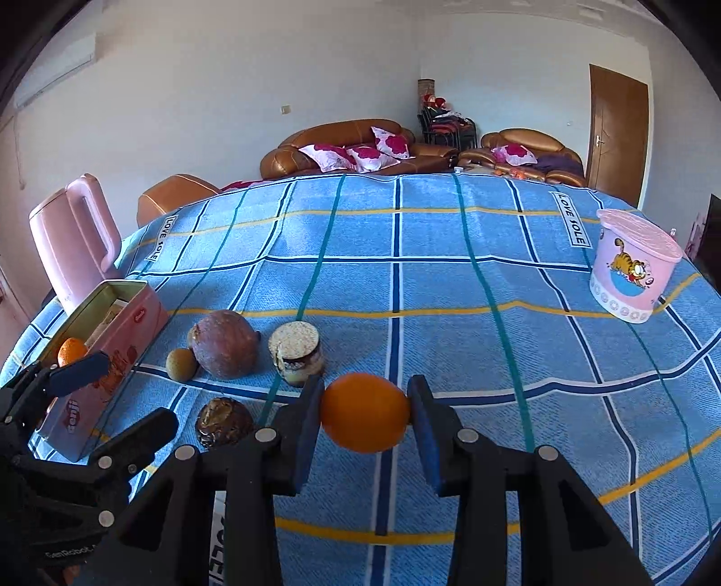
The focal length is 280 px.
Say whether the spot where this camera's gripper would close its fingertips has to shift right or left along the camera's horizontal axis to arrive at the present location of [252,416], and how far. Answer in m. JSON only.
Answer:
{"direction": "left", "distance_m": 0.072}

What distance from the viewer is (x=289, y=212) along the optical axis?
0.333 m

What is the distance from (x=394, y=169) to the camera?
227.5 cm

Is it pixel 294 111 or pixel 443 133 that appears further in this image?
pixel 443 133

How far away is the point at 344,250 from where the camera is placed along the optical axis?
0.288 meters

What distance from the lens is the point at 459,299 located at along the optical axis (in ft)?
0.715

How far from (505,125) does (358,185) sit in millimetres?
3991

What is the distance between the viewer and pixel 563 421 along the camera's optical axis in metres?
0.122

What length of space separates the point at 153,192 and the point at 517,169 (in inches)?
112.63

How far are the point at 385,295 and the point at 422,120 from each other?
4.052m

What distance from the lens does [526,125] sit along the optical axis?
2649 mm

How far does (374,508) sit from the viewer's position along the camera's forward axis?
0.359 ft

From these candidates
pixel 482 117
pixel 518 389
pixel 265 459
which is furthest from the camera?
pixel 482 117

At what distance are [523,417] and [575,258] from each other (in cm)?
23.2

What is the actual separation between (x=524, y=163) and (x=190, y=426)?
11.101ft

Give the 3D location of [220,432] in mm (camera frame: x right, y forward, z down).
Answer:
(-80, 128, 68)

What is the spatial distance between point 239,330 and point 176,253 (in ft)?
0.935

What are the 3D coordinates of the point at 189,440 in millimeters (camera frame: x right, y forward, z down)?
(-114, 140, 85)

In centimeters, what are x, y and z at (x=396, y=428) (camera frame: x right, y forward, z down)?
(1.3, 10.2, 4.6)

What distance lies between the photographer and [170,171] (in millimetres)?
1613

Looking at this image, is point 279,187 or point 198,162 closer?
point 279,187

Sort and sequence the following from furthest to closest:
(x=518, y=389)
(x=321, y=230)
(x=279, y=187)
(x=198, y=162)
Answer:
(x=198, y=162), (x=279, y=187), (x=321, y=230), (x=518, y=389)

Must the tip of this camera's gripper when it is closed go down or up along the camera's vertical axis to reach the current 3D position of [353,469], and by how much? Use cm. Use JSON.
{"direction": "down", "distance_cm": 4.6}

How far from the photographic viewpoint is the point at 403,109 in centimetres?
315.4

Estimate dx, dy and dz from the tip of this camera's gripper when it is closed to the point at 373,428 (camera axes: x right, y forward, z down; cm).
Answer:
(0.3, -2.9, 0.9)

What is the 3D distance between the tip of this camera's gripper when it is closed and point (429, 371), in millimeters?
57

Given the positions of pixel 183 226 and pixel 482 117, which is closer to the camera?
pixel 183 226
